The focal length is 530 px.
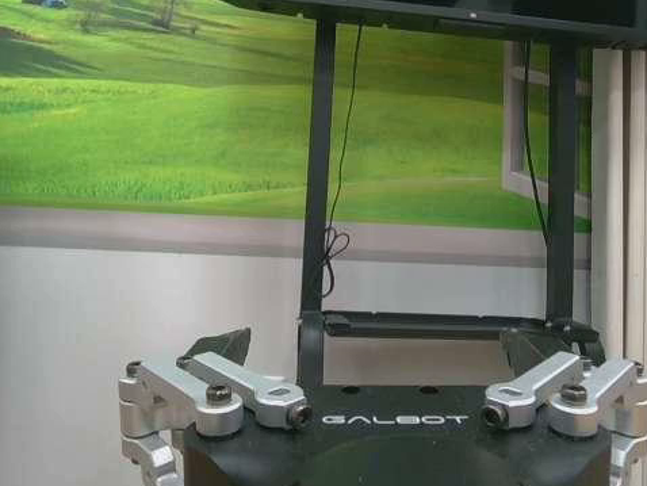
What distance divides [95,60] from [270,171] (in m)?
0.449

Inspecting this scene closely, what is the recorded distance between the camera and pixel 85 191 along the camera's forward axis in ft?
3.765

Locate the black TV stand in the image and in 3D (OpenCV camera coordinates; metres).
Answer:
(320,228), at (-0.005, -0.030, 1.026)

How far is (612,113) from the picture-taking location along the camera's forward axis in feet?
3.516

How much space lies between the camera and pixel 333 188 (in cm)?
116.4

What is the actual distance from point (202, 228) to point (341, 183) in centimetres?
31.7

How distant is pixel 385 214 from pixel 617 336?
539mm

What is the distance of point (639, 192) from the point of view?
1.052 metres

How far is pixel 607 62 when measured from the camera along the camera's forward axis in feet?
3.573

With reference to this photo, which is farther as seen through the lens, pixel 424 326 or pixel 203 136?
pixel 203 136

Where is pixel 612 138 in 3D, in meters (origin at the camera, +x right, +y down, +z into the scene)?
(0.608, -0.220, 1.069)

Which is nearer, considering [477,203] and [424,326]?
[424,326]

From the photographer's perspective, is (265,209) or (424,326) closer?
(424,326)

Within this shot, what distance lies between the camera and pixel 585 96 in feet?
3.867

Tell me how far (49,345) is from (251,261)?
1.476ft

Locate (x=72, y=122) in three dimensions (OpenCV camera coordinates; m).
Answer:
(-0.537, -0.260, 1.149)

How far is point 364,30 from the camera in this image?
3.843ft

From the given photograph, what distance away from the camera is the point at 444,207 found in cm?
117.4
